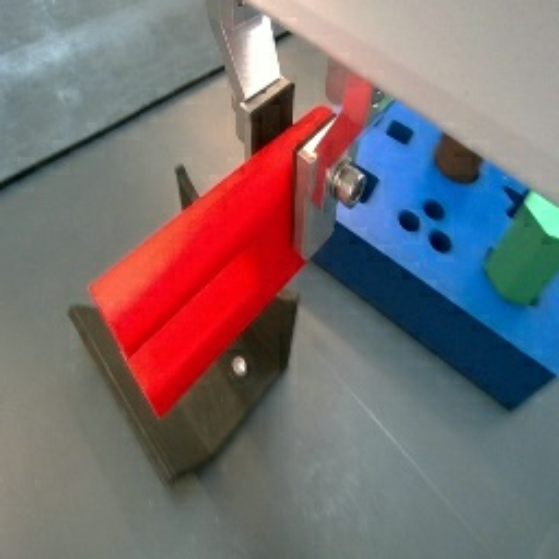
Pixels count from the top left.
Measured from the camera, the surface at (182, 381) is 134 mm away.
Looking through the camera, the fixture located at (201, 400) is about 243 mm away.
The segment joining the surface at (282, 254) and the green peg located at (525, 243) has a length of 177 mm.
